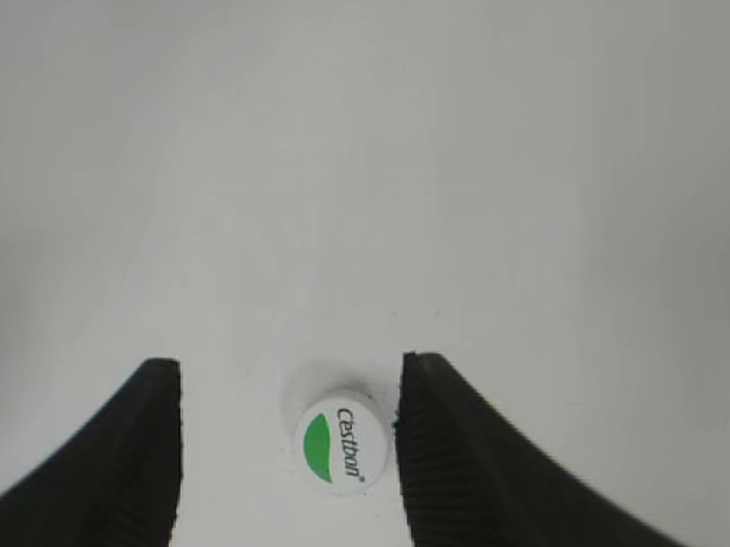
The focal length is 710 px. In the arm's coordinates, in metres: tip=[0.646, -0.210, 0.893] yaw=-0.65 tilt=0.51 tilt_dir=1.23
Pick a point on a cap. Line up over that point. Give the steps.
Cap: at (341, 445)
Spot straight below the gripper: (342, 356)
Offset right in the picture: about 0.000 m
Offset up in the picture: about -0.028 m
Picture right, in the arm's axes = (cos(yaw), sin(yaw)) = (cos(-0.65), sin(-0.65)) = (0.796, -0.605)
Picture up, in the arm's axes = (-sin(yaw), cos(yaw)) = (0.605, 0.796)
Move = offset right * picture right + offset up * picture up = 0.000 * (0.796, -0.605) + (-0.028) * (0.605, 0.796) = (-0.017, -0.022) m
Goal = tip + move = (0.646, -0.210) + (-0.017, -0.022) = (0.629, -0.232) m
Length of the move = sqrt((-0.017)^2 + (-0.022)^2) = 0.028 m
Lined up already (within 0.02 m)? 0.028 >= 0.02, so no
